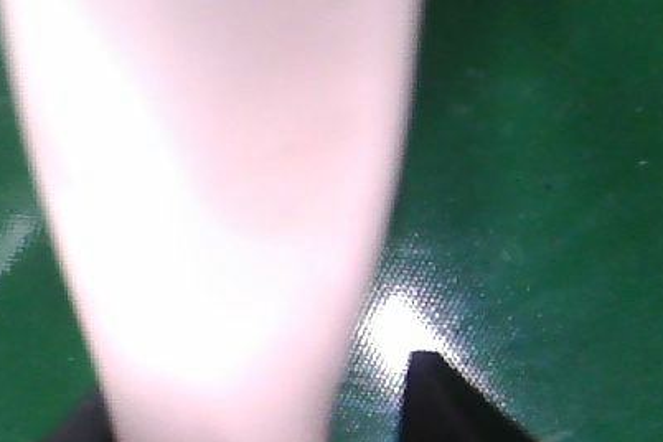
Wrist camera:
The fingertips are 1.5 inches off the table.
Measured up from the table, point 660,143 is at 0.0 inches.
